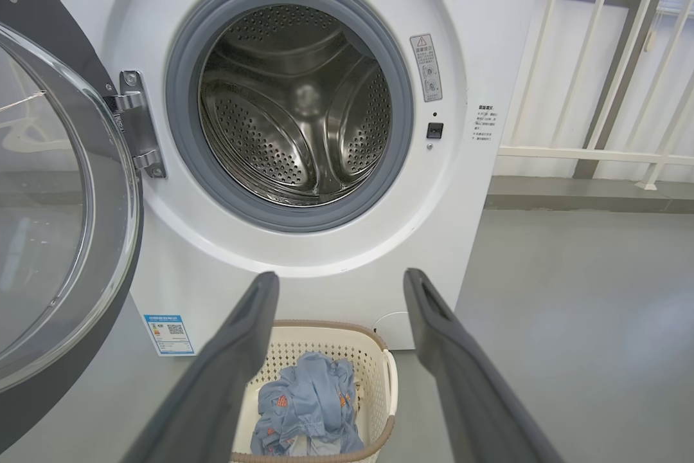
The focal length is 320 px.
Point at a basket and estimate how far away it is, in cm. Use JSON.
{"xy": [348, 341], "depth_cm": 54.2}
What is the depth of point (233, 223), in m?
0.49
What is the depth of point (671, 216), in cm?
129.9
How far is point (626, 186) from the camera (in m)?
1.46
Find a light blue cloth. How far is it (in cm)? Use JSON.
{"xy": [306, 409], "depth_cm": 42.6}
